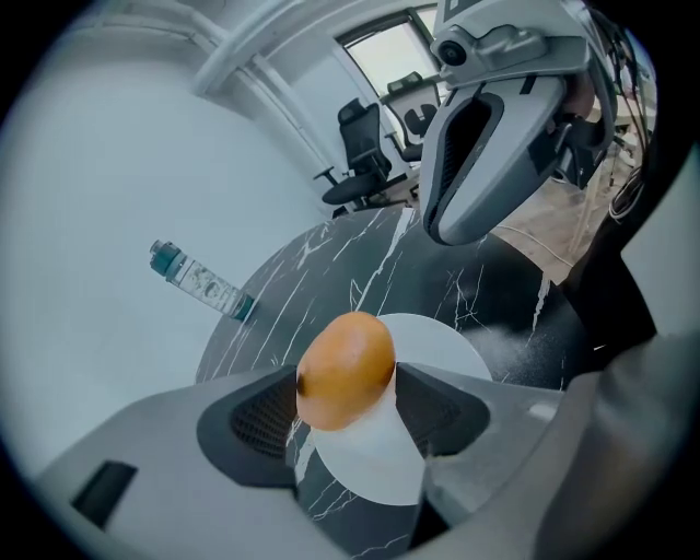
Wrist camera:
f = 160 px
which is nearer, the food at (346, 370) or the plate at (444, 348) the food
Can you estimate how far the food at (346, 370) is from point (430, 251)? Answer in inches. approximately 6.3 inches
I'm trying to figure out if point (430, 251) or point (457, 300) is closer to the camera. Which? point (457, 300)
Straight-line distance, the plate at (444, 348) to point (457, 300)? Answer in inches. approximately 1.9 inches
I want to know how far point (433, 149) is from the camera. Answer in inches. approximately 3.4 inches
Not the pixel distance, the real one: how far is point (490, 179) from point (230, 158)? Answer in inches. approximately 57.7 inches
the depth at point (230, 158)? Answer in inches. approximately 33.7 inches
